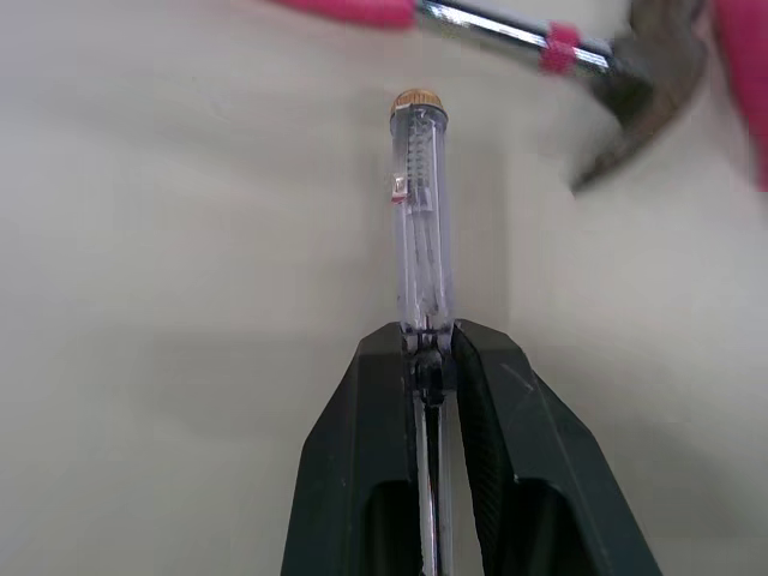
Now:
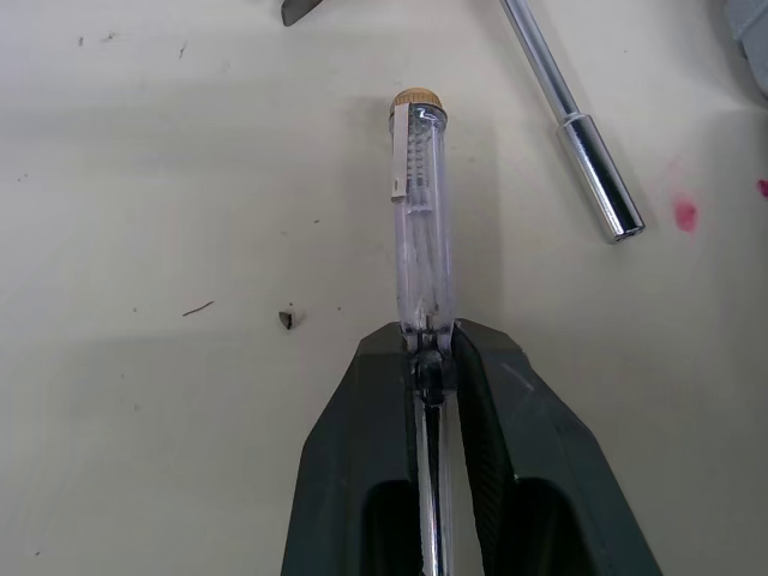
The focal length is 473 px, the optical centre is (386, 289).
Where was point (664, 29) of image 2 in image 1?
out of view
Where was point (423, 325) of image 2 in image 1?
moved
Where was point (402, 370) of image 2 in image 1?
on the gripper
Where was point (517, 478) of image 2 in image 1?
on the gripper
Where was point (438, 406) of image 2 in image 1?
on the gripper
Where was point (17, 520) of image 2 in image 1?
out of view
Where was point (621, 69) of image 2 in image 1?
out of view
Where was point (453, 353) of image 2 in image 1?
on the gripper
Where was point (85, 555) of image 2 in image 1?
out of view
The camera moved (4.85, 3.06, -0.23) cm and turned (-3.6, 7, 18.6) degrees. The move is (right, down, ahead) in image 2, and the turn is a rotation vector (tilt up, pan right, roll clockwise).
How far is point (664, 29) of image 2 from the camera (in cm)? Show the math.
In image 1: out of view, so can't triangulate
Estimated depth ≈ 12.4 cm
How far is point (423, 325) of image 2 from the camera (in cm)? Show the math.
In image 1: it moved, so can't triangulate
Estimated depth ≈ 9.5 cm
